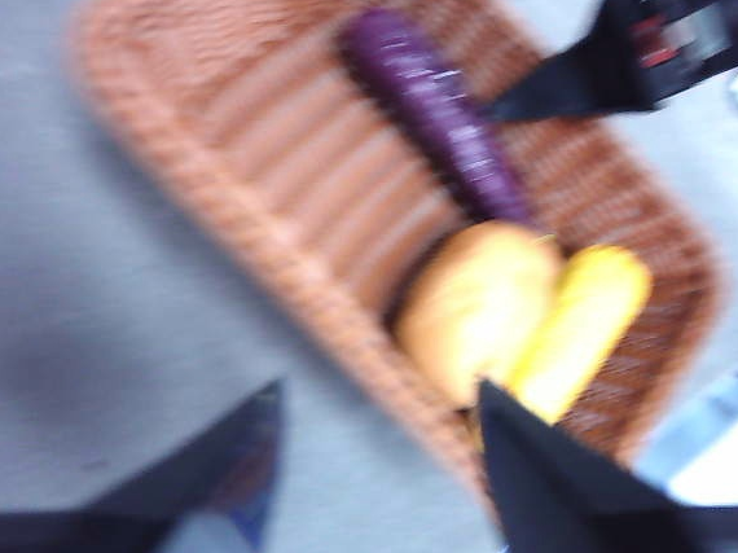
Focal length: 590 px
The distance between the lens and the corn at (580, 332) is 31.3 centimetres.
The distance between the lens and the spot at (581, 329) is 31.4 centimetres.
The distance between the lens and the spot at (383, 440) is 35.9 centimetres.
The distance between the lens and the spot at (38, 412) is 30.8 centimetres.
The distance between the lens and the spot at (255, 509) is 7.9 centimetres.
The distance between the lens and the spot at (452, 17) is 33.7 centimetres.
